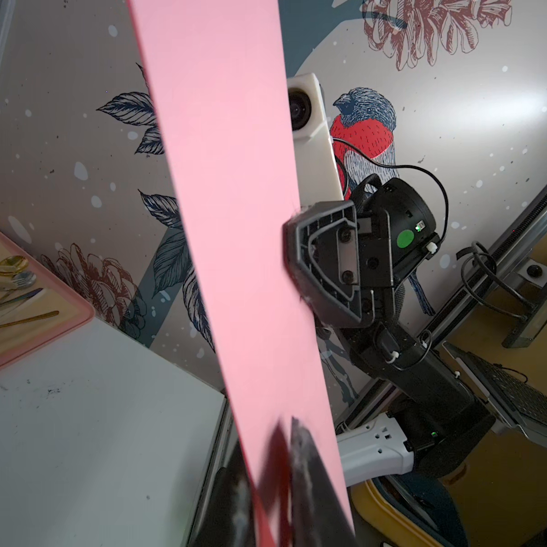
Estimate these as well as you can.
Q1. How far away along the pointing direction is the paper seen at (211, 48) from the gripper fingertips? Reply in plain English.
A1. For the fingertips to be even with the paper seen at (211, 48), the arm must advance 0.6 inches.

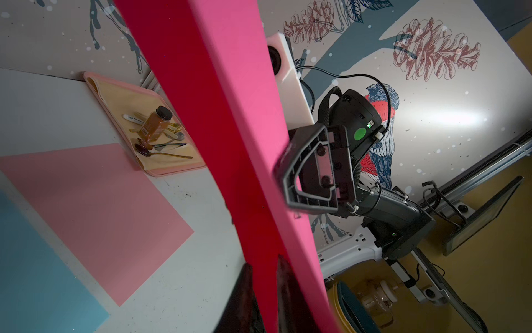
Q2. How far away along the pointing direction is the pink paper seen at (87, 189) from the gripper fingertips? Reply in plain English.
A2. For the fingertips to be even with the pink paper seen at (87, 189), the arm must advance 9.6 inches.

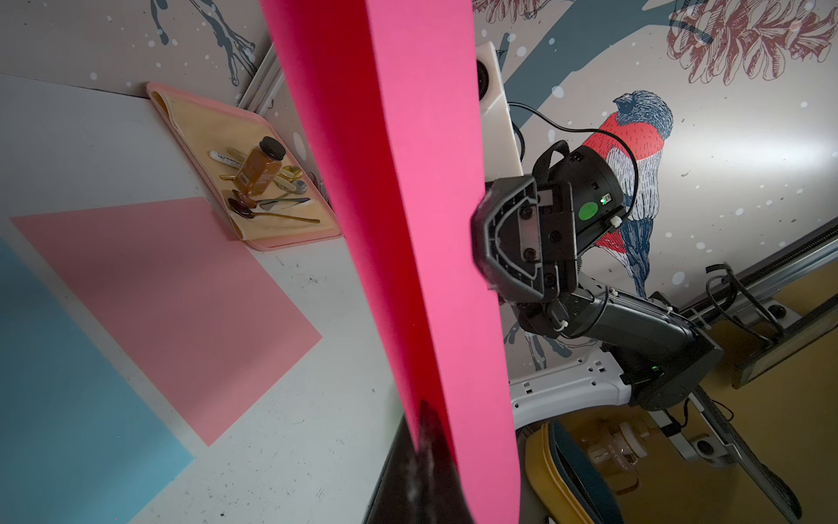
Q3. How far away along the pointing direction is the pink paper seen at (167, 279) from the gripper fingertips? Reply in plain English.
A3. For the fingertips to be even with the pink paper seen at (167, 279), the arm must advance 10.2 inches.

